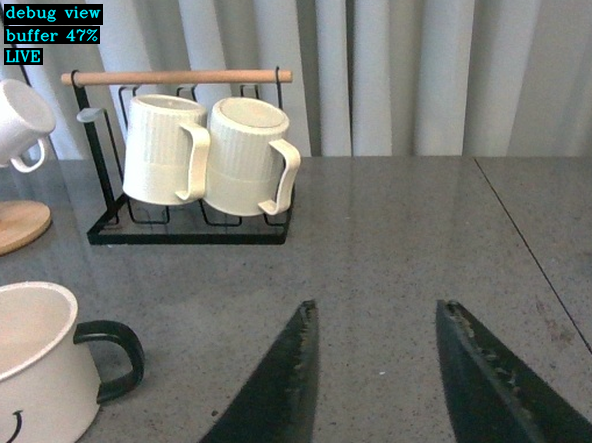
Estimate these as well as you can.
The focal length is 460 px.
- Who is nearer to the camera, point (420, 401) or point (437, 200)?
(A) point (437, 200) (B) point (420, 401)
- (B) point (420, 401)
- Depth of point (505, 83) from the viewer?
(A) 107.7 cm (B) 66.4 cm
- (B) 66.4 cm
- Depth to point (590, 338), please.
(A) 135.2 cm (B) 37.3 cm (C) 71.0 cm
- (B) 37.3 cm
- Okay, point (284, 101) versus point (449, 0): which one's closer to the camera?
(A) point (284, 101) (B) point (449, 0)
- (B) point (449, 0)
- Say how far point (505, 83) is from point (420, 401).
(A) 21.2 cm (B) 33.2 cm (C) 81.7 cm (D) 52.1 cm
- (D) 52.1 cm
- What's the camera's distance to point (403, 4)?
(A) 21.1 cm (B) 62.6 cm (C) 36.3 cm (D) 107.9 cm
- (B) 62.6 cm
